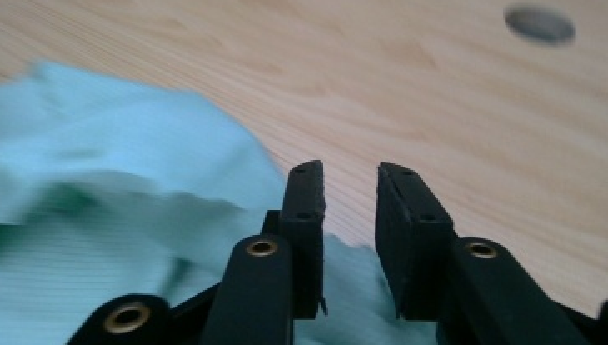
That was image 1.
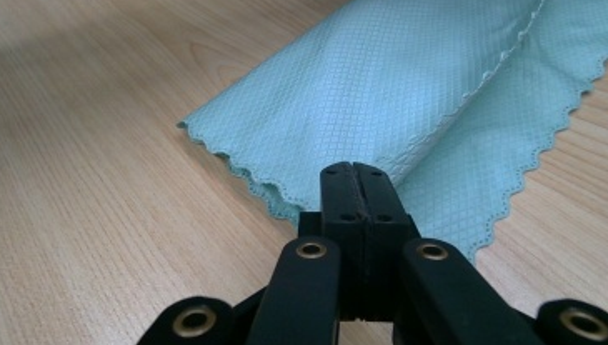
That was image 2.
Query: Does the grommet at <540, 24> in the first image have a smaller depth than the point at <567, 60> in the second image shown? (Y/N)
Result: N
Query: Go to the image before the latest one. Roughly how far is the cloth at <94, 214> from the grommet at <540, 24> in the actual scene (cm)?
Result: 30.9
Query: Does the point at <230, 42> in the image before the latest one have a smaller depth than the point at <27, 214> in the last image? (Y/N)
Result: N
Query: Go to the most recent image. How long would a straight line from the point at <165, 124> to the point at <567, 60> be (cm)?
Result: 19.6
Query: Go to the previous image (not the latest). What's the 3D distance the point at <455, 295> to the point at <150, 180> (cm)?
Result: 13.8
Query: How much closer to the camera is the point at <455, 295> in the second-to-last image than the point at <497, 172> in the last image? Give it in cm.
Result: 6.9
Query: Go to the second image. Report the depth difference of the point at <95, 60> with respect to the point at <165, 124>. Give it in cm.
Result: 3.8
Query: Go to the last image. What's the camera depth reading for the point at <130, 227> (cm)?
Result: 14.2
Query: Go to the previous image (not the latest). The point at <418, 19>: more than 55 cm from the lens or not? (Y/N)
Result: N
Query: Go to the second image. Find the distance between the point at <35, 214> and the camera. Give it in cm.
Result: 15.1
